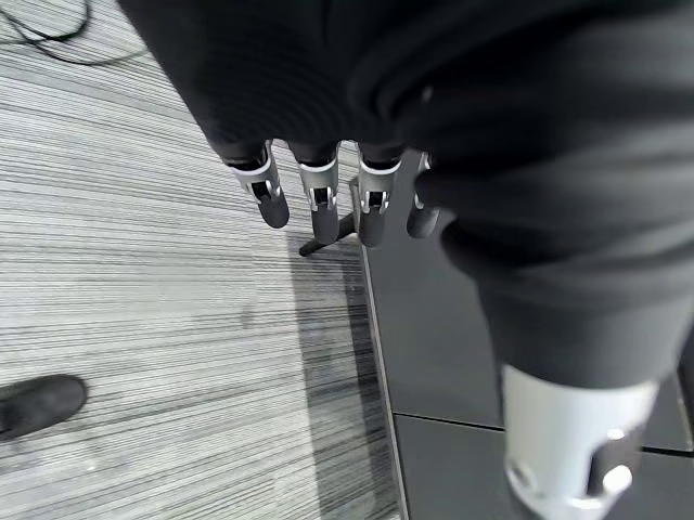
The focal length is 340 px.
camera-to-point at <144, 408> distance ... 0.53 m
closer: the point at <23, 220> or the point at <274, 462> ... the point at <23, 220>
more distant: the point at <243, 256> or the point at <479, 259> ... the point at <243, 256>
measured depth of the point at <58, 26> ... 0.55 m
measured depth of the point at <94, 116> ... 0.56 m
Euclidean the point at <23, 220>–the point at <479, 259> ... 0.68 m
